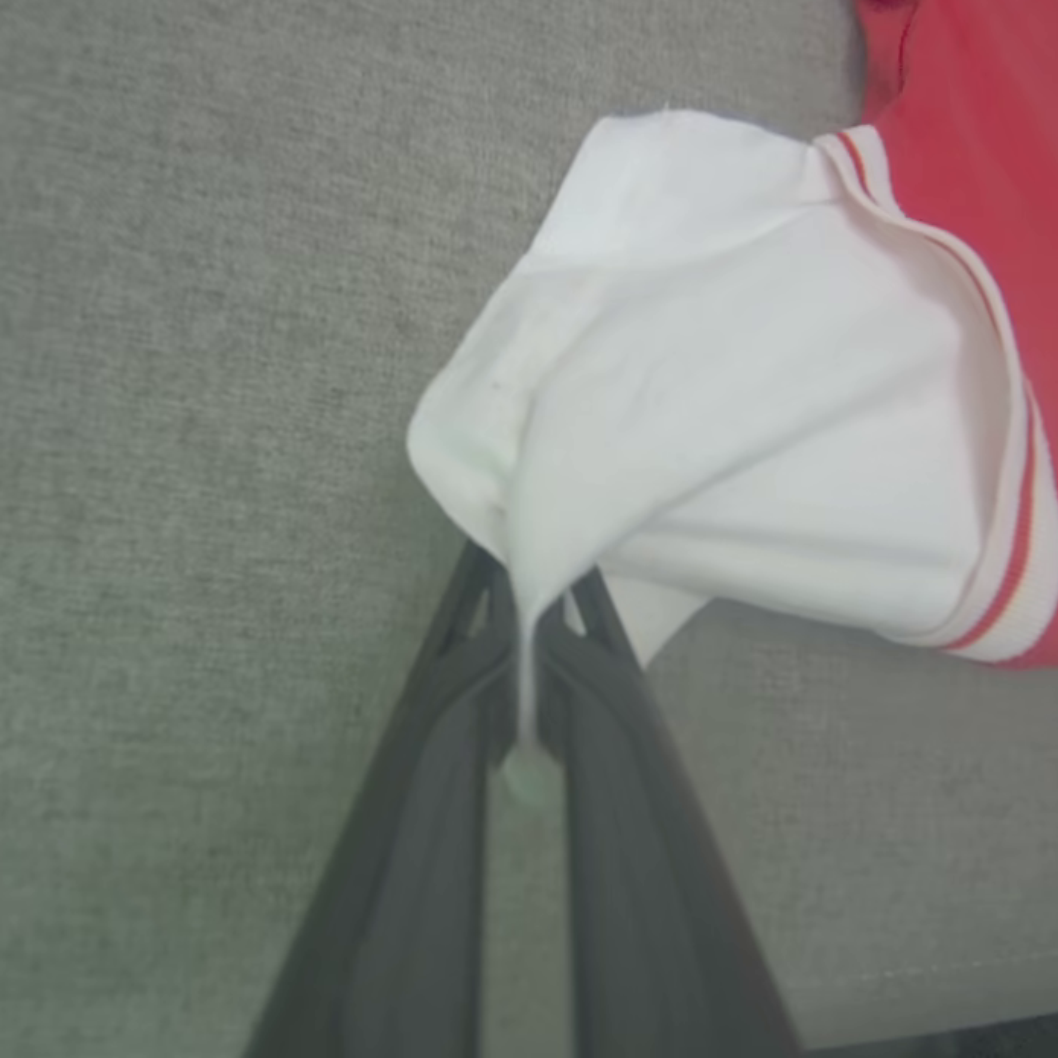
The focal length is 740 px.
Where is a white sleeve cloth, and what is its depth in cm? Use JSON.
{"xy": [710, 423], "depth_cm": 12.4}
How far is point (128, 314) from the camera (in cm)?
12.2
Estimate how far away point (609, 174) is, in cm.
15.0
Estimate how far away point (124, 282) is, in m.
0.123
